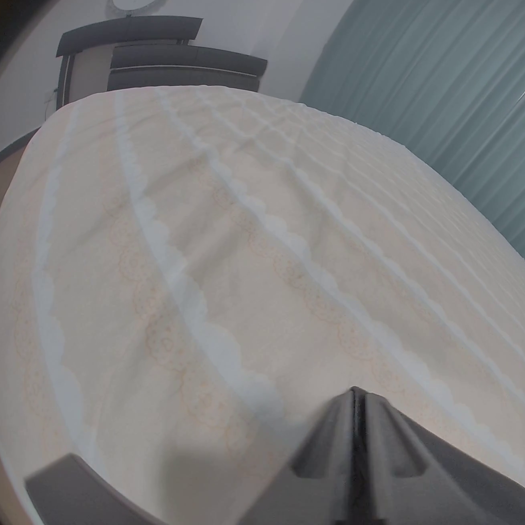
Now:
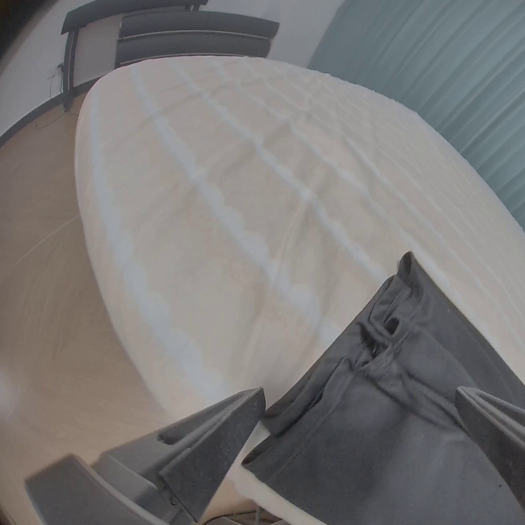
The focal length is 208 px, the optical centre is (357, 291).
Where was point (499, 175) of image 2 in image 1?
[495, 204]
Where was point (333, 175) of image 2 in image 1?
[247, 227]
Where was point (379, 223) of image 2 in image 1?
[320, 313]
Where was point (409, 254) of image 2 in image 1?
[367, 393]
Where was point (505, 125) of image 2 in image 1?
[497, 151]
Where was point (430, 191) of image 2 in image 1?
[420, 234]
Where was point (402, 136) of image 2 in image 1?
[384, 166]
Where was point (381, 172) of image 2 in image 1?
[344, 213]
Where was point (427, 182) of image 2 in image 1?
[416, 220]
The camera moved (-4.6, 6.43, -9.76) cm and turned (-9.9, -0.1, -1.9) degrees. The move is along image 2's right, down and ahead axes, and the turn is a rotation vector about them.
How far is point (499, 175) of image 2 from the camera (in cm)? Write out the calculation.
Match in image 1: (495, 204)
Lens distortion: too large to triangulate
Depth by eye: about 114.2 cm
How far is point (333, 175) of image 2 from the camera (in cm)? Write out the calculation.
Match in image 1: (247, 227)
Lens distortion: too large to triangulate
Depth by eye: about 21.7 cm
